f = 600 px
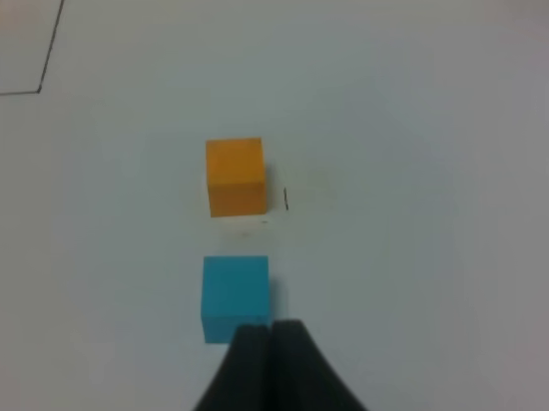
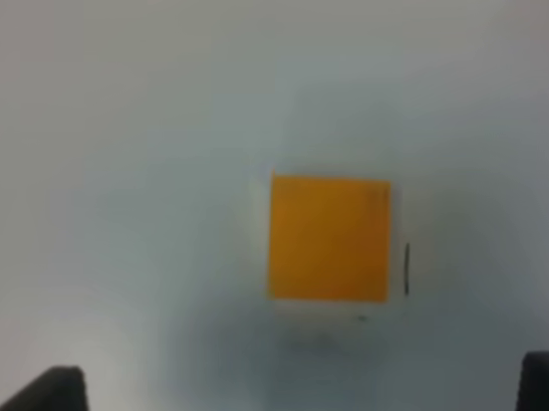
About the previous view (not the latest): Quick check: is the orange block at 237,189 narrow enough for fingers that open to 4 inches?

Yes

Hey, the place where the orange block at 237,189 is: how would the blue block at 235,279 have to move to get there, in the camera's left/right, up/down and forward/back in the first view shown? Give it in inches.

0.0 inches to the right, 2.2 inches up and 1.8 inches forward

